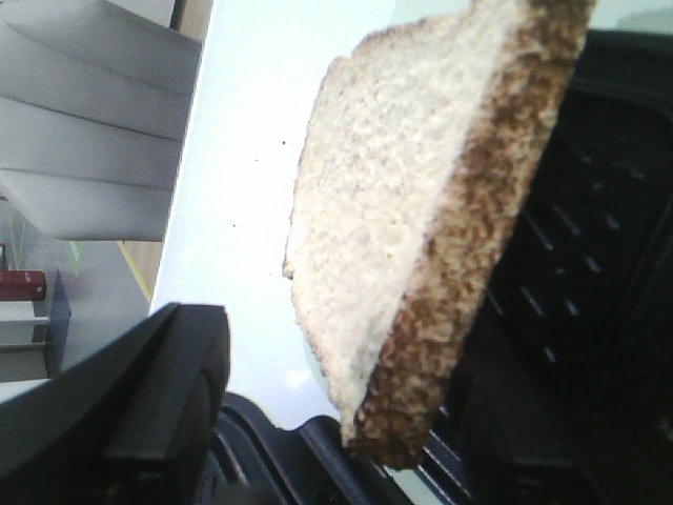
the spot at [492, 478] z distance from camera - 8.0 cm.
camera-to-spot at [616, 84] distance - 12.7 cm.
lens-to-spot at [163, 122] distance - 117.7 cm.
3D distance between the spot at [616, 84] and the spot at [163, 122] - 116.6 cm.
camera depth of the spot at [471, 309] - 8.6 cm.
